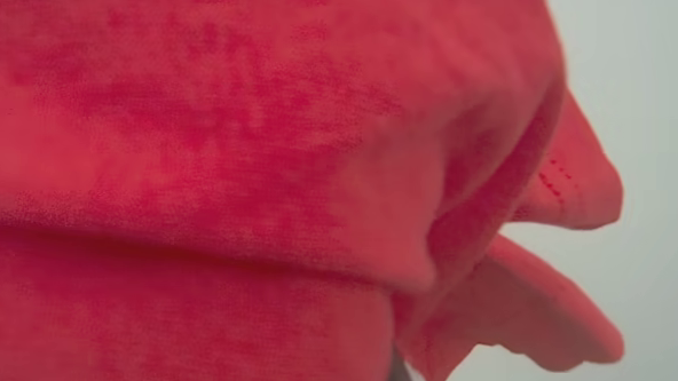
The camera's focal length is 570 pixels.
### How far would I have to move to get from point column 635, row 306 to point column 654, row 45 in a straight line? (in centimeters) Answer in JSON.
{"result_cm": 23.6}

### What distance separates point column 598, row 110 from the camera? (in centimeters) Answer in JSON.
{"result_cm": 49.8}

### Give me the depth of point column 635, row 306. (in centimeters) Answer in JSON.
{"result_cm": 52.4}

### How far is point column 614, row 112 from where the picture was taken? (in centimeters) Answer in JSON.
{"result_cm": 49.2}

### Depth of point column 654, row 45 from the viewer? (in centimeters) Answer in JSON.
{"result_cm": 46.3}

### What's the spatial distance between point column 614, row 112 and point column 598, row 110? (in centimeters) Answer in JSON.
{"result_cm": 1.3}

